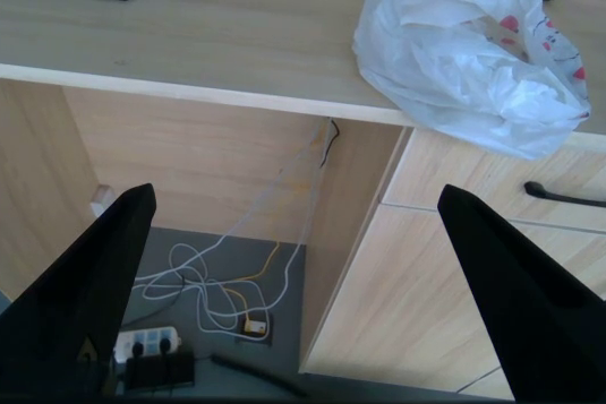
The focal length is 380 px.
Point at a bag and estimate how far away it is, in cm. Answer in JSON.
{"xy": [470, 61], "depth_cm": 32.7}
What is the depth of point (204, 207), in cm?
127.7
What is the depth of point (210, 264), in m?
1.312
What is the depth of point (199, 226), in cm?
135.6
